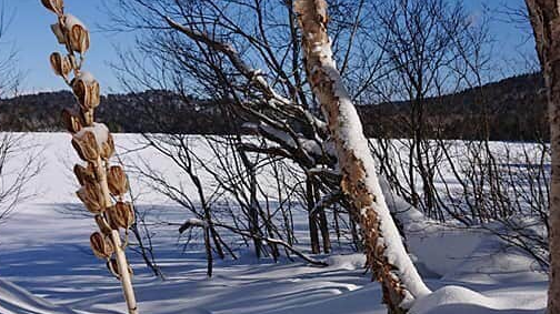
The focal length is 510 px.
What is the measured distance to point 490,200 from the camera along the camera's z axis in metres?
7.64

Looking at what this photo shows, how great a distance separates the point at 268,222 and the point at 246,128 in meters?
3.07

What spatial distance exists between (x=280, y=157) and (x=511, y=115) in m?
3.72

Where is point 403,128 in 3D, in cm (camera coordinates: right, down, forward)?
(222, -50, 905)

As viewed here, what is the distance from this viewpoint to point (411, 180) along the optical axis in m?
8.64

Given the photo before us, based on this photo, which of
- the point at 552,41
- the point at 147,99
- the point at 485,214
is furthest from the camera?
the point at 147,99

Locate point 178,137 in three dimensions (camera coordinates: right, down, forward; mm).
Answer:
(-1810, -339, 9257)

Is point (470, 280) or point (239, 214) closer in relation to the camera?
point (470, 280)

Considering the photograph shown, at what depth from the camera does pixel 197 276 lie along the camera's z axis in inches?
313

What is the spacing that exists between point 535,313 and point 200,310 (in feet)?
7.90

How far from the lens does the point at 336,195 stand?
17.5ft

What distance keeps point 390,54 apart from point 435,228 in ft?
12.8

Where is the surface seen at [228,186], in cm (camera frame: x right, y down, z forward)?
(-93, 56, 930)

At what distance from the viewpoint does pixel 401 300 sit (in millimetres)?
2432

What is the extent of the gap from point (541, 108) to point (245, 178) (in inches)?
199

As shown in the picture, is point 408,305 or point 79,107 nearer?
point 79,107

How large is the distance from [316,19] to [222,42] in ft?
12.4

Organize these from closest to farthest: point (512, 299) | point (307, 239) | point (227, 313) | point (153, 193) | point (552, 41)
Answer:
point (552, 41), point (512, 299), point (227, 313), point (307, 239), point (153, 193)

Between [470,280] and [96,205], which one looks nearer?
[96,205]

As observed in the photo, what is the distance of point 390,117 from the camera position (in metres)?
8.90

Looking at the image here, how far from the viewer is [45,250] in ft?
36.8

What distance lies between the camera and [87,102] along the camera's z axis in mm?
657

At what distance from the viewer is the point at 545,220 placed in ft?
15.1
